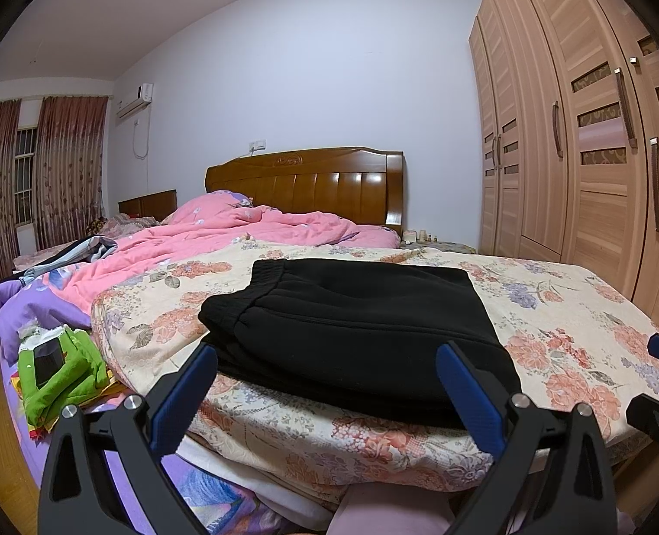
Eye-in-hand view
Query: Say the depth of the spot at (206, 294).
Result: approximately 17.8 inches
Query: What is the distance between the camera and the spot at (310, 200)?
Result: approximately 79.0 inches
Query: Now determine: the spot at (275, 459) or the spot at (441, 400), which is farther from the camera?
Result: the spot at (275, 459)
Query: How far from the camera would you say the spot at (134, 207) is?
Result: approximately 115.1 inches
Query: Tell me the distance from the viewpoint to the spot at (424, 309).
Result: approximately 10.4 inches
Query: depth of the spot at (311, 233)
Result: approximately 52.3 inches
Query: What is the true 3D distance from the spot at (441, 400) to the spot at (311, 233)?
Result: approximately 47.5 inches
